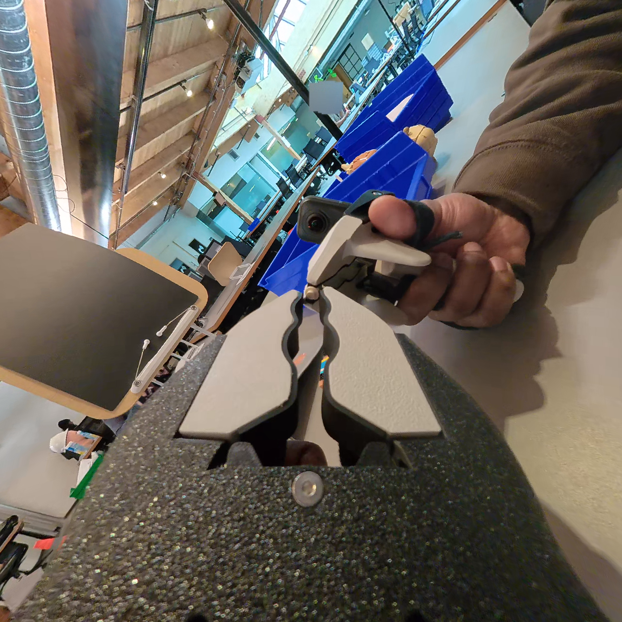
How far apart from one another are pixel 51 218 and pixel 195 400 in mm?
4351

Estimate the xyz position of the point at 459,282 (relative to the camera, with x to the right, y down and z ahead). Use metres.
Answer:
(0.099, -0.019, 0.173)

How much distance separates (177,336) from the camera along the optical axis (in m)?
0.568

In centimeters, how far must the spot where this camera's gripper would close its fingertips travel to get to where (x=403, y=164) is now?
39.6

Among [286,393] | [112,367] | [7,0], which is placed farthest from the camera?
[7,0]

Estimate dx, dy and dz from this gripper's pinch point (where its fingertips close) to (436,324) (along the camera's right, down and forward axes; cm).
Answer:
(12.4, 2.3, 11.2)

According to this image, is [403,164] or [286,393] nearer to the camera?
[286,393]

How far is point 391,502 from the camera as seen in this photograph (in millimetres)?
48

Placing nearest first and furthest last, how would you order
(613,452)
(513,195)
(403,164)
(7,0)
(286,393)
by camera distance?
1. (286,393)
2. (613,452)
3. (513,195)
4. (403,164)
5. (7,0)

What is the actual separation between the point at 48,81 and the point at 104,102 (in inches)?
16.78

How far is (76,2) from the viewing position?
1.754 m

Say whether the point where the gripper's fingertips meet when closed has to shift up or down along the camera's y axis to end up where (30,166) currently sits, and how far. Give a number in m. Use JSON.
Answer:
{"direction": "up", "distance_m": 1.294}

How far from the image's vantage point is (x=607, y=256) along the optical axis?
0.594 feet

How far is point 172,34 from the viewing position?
154.93 inches

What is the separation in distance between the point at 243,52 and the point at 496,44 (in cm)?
608.4

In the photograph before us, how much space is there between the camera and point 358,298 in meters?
0.180

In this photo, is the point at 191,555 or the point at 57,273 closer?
the point at 191,555

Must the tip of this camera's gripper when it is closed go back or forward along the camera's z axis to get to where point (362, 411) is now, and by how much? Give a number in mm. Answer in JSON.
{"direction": "back", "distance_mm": 76}

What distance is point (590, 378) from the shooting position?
0.150 m

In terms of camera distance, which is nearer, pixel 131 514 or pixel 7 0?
pixel 131 514

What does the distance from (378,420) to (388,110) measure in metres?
1.094

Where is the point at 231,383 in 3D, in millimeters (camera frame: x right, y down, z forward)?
(-23, 21, 77)

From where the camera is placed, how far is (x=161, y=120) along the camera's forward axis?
4.989 m

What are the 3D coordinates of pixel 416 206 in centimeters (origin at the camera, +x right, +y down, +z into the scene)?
(6.5, -6.5, 16.1)

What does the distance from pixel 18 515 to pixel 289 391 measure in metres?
7.209

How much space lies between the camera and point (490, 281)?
173mm

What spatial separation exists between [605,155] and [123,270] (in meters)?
0.764
